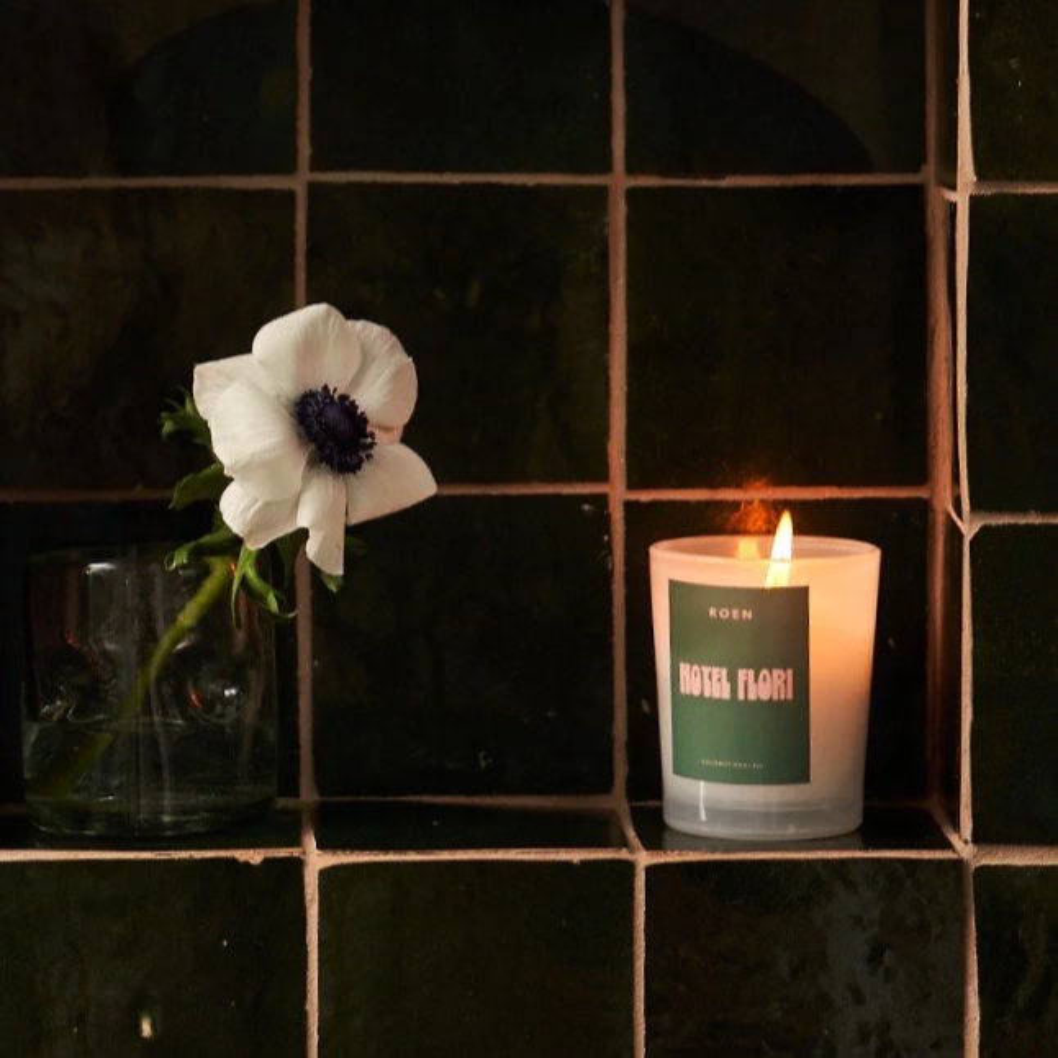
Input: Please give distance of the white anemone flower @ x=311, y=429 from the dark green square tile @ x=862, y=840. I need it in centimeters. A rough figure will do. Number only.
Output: 22
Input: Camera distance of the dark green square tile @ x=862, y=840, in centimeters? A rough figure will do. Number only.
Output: 97
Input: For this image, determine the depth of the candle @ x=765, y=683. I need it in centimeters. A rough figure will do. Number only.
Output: 96
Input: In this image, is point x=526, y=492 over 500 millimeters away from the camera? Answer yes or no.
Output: Yes.
